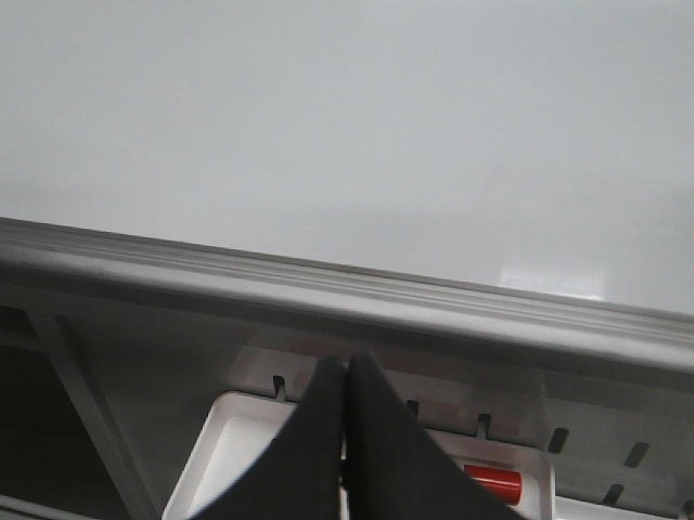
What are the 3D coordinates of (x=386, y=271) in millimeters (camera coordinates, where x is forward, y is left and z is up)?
(209, -14, -9)

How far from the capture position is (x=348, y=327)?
213mm

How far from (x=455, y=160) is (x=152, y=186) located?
0.129 m

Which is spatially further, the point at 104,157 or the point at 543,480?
the point at 543,480

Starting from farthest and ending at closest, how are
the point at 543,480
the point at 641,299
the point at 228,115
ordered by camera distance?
the point at 543,480 > the point at 228,115 > the point at 641,299

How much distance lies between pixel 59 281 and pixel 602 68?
0.235 metres

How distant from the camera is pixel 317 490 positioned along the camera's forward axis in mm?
66

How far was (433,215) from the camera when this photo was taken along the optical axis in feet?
0.684

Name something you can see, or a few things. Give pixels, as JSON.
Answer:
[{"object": "red cap", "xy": [493, 481]}]

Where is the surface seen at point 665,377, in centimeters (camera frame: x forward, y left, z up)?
(19.9, -11.7, -4.8)

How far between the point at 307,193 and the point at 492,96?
0.270 ft

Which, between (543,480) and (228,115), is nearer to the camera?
(228,115)

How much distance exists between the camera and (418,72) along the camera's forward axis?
0.698 feet

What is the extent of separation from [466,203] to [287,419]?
14.0 cm

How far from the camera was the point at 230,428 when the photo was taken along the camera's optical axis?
1.090ft

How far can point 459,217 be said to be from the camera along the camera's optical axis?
0.207 metres

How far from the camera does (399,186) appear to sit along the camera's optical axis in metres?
0.212

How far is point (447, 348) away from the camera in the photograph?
8.32 inches
